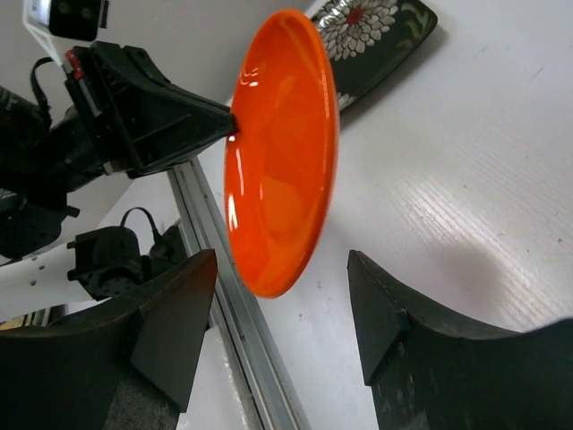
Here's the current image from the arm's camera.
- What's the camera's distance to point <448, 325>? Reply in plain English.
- 71 mm from the camera.
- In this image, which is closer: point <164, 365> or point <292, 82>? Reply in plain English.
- Point <164, 365> is in front.
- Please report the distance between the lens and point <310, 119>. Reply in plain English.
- 178 mm or so.
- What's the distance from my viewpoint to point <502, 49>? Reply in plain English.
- Roughly 350 mm from the viewpoint.
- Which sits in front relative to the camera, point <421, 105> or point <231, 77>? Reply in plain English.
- I'd say point <421, 105>.
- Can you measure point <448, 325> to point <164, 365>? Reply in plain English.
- 70 mm
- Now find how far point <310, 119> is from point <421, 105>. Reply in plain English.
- 257 mm
